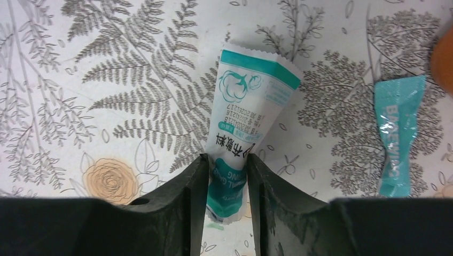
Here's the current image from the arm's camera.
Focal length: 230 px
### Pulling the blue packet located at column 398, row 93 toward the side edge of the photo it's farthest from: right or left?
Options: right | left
left

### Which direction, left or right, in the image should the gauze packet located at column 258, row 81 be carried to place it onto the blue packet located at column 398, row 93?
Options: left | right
right

